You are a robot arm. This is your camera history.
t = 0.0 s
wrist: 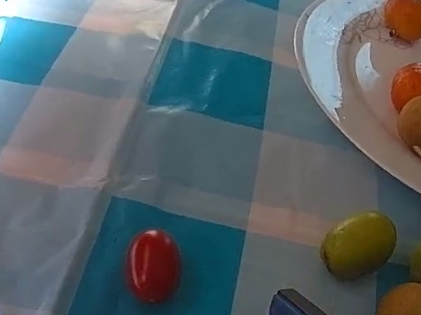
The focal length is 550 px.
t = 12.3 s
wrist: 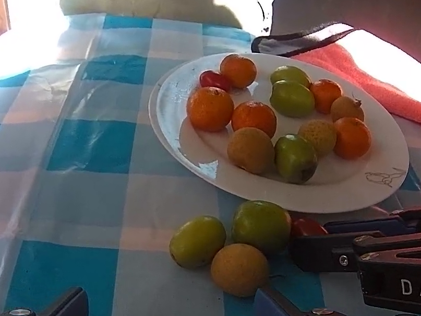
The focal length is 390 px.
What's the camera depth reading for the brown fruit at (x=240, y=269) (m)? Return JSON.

{"value_m": 0.184}

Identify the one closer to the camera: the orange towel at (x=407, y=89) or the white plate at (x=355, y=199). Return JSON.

{"value": "white plate"}

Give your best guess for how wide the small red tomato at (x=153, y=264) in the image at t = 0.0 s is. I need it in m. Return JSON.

{"value_m": 0.020}

